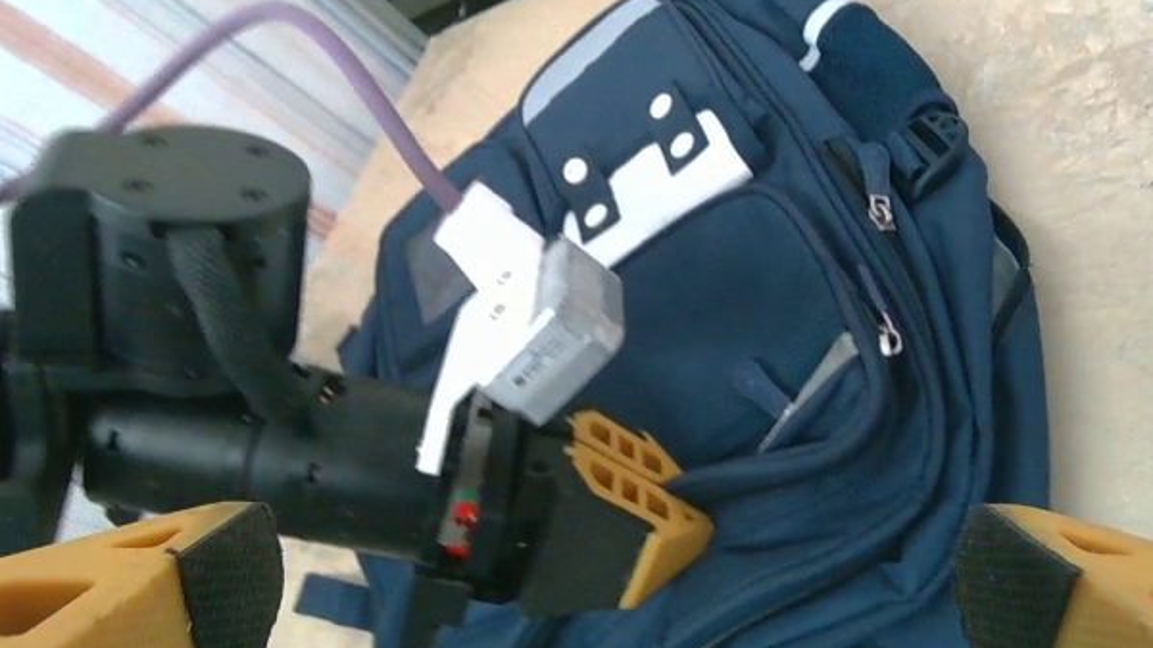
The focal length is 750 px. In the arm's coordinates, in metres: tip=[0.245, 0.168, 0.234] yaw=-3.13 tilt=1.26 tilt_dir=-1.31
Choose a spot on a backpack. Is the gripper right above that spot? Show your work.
Backpack: pixel (736, 135)
Going straight down, the gripper lands: below the image
Error right in the image ≈ -0.031 m
Error up in the image ≈ 0.228 m
Image right, in the arm's axes = (cos(yaw), sin(yaw)) = (cos(-3.13), sin(-3.13)) = (-1.000, -0.012)
Image up, in the arm's axes = (-sin(yaw), cos(yaw)) = (0.012, -1.000)
Move = error right × image right + error up × image up = -0.031 × (-1.000, -0.012) + 0.228 × (0.012, -1.000) = (0.034, -0.228) m
Target = tip + move = (0.245, 0.168) + (0.034, -0.228) = (0.279, -0.060) m
Distance to move = √(0.034² + (-0.228)²) = 0.231 m
Lined up (within 0.02 m)? 0.231 ≥ 0.02, so no
